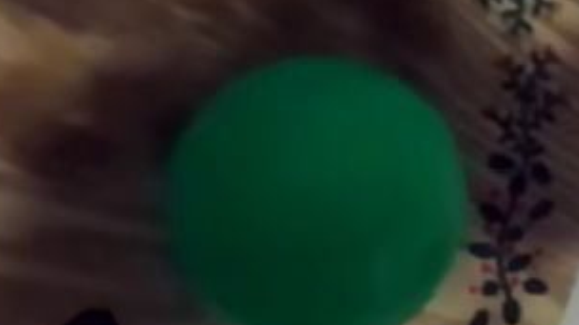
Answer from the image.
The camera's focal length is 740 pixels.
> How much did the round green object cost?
Can't tell from a photo.
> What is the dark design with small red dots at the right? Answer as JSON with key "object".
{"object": "printed leafy plant pattern"}
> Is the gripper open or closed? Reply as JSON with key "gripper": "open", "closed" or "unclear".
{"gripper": "unclear"}
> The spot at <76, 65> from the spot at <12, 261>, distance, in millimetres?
~57 millimetres
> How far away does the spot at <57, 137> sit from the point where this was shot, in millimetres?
~183 millimetres
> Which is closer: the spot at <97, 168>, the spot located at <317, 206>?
the spot located at <317, 206>
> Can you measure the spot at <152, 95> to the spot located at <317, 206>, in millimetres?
~64 millimetres
